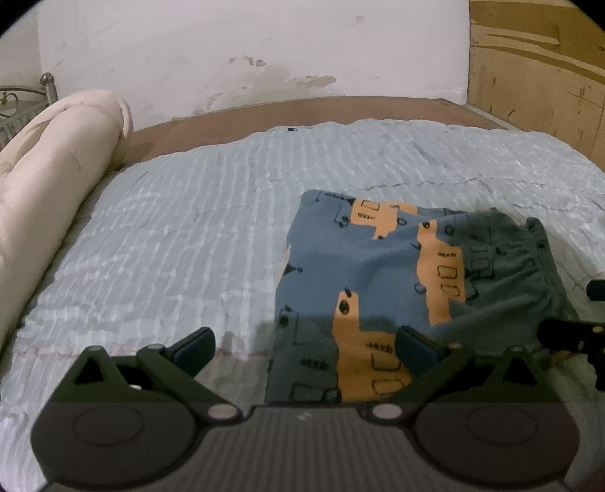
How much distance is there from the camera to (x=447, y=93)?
1.135m

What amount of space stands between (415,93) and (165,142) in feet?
3.851

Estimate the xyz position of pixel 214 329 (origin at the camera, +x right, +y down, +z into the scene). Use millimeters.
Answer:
(-63, 47, 183)

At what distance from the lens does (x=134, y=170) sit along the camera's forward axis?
1.572ft

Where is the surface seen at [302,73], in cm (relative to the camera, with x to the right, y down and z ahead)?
(-1.2, -86.5, 108.5)

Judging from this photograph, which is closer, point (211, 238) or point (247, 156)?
point (211, 238)

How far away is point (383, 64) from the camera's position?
105.8 centimetres

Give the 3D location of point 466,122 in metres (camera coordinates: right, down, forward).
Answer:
(0.588, -0.506, 0.803)

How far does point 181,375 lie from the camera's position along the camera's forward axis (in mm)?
74

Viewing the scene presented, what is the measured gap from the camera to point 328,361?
13.3cm

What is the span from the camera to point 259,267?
0.755 feet

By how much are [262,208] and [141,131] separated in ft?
4.101

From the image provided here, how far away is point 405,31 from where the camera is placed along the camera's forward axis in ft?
3.049

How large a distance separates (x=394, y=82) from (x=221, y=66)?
82.6cm

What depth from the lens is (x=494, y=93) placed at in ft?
2.983

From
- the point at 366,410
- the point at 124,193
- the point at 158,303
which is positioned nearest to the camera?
the point at 366,410

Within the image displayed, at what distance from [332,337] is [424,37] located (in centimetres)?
149.0

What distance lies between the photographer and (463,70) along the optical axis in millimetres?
1035

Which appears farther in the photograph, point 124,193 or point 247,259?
point 124,193

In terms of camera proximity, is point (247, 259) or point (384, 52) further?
point (384, 52)

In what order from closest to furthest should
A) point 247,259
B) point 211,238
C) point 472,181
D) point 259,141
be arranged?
point 247,259
point 211,238
point 472,181
point 259,141

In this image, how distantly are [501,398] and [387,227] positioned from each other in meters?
0.178

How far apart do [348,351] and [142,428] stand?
11.2 centimetres
